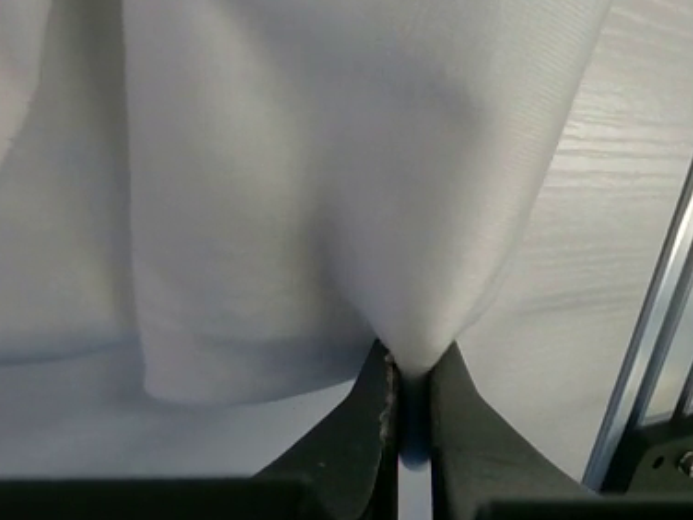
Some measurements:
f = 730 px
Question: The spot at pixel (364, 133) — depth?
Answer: The camera sees the spot at pixel (364, 133) at a depth of 11.5 centimetres.

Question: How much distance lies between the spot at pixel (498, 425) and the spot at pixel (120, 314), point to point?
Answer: The direct distance between the spot at pixel (498, 425) and the spot at pixel (120, 314) works out to 8.9 centimetres.

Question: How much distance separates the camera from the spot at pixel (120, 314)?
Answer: The spot at pixel (120, 314) is at a depth of 15.6 centimetres.

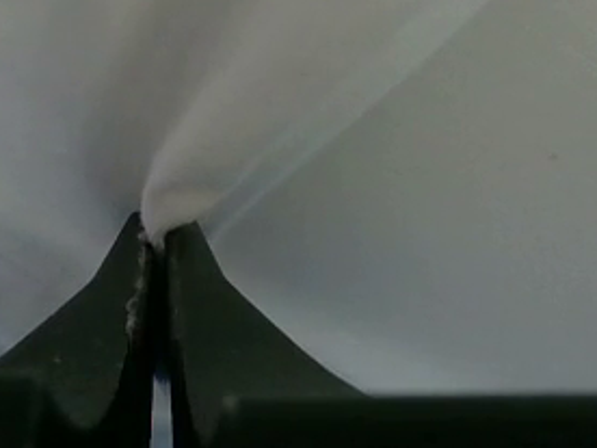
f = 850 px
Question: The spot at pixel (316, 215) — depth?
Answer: The camera sees the spot at pixel (316, 215) at a depth of 14.2 centimetres.

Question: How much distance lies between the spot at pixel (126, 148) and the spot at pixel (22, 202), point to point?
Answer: The direct distance between the spot at pixel (126, 148) and the spot at pixel (22, 202) works out to 2.8 centimetres.

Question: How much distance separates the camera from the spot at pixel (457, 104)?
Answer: The spot at pixel (457, 104) is at a depth of 12.5 centimetres.

